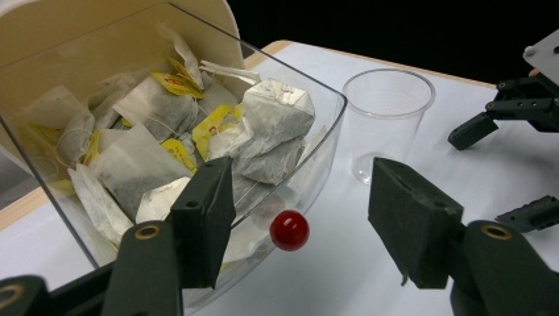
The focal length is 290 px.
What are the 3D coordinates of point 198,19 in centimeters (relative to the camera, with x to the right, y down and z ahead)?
(-5.1, -8.9, 18.3)

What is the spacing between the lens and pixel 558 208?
0.632ft

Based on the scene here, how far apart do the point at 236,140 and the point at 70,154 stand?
0.101 meters

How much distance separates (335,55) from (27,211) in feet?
1.628

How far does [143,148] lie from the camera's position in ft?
0.514

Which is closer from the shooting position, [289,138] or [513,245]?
[513,245]

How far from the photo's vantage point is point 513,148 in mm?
287

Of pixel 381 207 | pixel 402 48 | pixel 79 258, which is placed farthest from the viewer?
pixel 402 48

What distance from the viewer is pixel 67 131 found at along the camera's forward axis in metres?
0.170

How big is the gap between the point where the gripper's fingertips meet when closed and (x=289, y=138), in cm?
5.3

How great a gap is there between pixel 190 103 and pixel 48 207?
0.905 ft

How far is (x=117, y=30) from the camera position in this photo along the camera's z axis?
0.618 feet

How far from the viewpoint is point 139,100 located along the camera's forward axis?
17.5 cm

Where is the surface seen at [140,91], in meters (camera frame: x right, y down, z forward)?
(-0.087, -0.041, 0.178)

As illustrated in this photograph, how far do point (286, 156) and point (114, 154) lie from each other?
0.093 metres

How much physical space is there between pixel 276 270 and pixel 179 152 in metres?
0.129

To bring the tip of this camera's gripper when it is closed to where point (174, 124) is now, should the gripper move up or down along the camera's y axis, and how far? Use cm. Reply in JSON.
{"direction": "up", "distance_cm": 2.6}

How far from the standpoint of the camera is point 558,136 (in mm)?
290

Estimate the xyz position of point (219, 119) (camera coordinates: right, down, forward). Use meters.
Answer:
(-0.037, -0.024, 0.178)

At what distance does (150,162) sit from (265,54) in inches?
3.44

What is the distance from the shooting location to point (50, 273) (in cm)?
26.1

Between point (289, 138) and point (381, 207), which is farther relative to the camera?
point (289, 138)

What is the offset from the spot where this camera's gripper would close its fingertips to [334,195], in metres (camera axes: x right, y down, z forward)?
(0.044, 0.031, 0.166)

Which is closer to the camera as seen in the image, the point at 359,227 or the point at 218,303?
the point at 218,303

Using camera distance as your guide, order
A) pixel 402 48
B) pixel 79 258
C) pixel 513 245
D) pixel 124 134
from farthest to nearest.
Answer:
pixel 402 48 → pixel 79 258 → pixel 124 134 → pixel 513 245

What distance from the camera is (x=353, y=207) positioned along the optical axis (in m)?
0.265

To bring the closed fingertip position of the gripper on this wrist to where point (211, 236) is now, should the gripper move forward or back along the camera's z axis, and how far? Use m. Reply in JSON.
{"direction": "back", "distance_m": 0.038}
